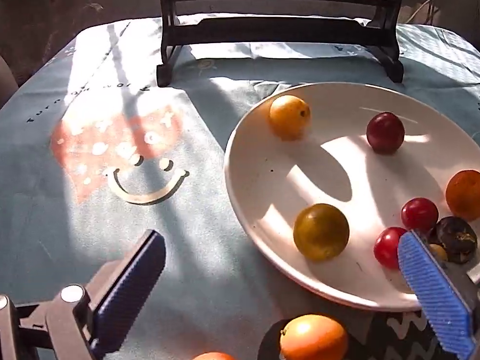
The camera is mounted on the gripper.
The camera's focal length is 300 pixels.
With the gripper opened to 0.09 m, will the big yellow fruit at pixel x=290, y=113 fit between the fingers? yes
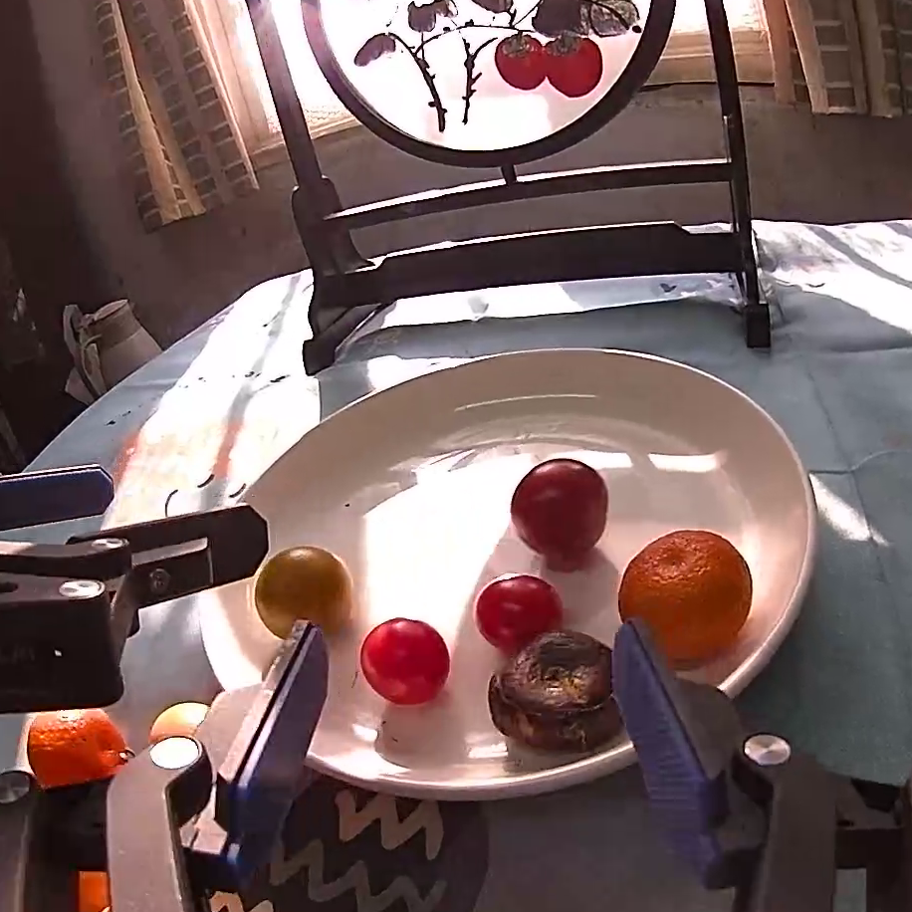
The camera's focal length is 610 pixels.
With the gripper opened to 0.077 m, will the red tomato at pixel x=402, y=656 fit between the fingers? yes
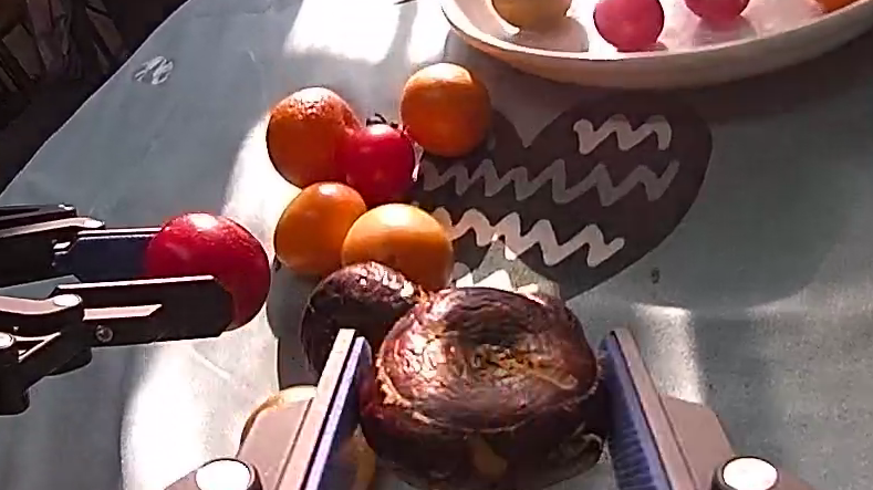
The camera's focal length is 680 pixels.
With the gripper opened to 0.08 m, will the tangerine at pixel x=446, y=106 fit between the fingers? yes
